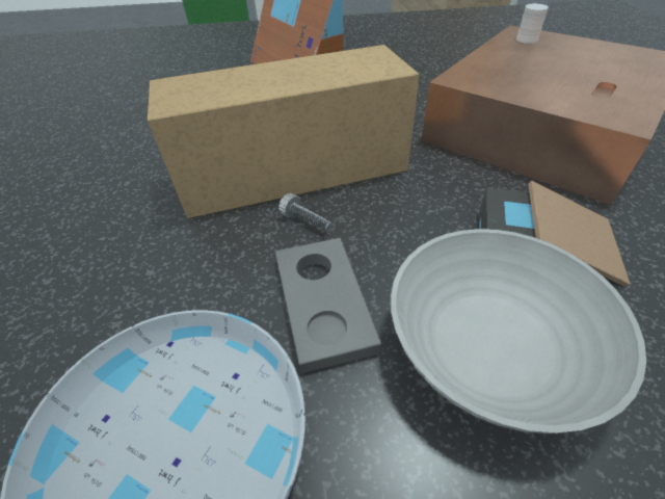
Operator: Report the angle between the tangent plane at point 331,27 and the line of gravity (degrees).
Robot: Approx. 0°
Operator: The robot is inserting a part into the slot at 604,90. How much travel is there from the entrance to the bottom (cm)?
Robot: Approx. 0.5 centimetres
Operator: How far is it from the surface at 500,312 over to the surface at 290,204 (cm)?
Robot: Approx. 17.6 centimetres
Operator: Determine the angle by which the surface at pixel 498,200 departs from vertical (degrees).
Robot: Approx. 90°
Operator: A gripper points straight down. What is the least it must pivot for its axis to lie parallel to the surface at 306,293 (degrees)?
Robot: Approx. 90°
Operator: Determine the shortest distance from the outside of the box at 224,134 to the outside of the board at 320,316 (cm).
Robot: Approx. 7.3 centimetres
